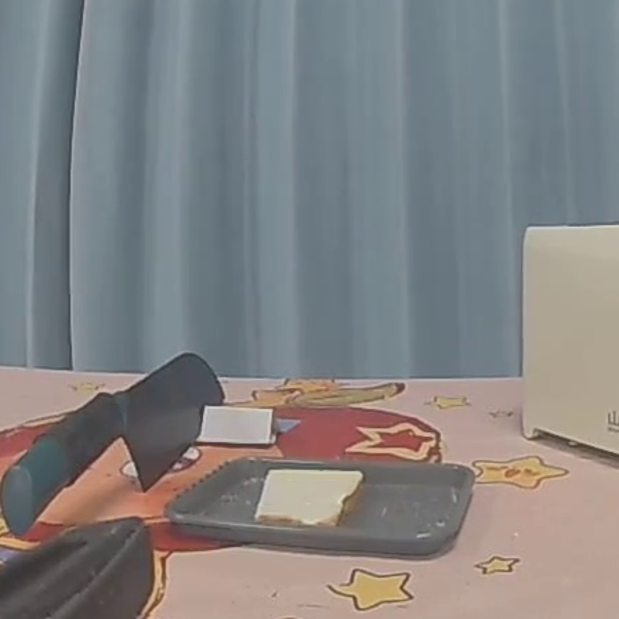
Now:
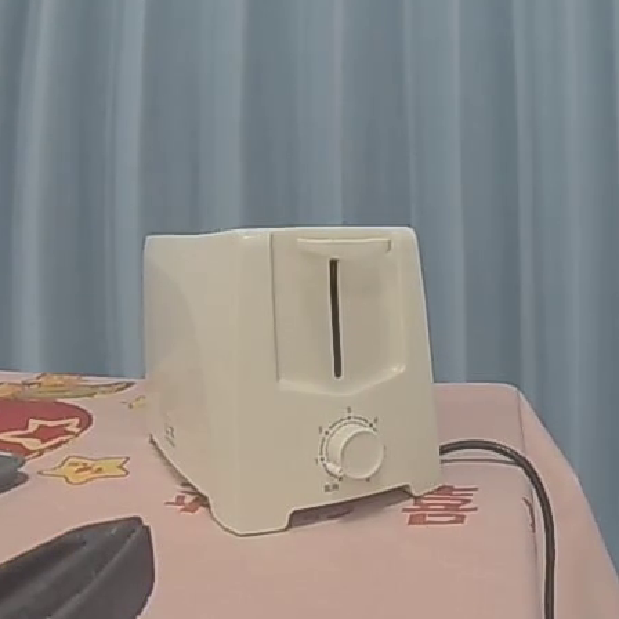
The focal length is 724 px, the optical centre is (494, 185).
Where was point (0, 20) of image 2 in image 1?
[128, 10]
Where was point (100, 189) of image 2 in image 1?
[242, 186]
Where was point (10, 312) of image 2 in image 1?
[143, 312]
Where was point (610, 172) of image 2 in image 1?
out of view
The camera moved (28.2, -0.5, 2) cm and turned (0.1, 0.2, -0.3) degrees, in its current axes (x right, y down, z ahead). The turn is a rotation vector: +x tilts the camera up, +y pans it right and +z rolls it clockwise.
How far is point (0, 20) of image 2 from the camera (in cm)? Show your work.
Match in image 1: (128, 10)
Lens distortion: too large to triangulate
Estimated depth ≈ 126.2 cm
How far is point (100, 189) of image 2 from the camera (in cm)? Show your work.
Match in image 1: (242, 186)
Lens distortion: too large to triangulate
Estimated depth ≈ 128.3 cm
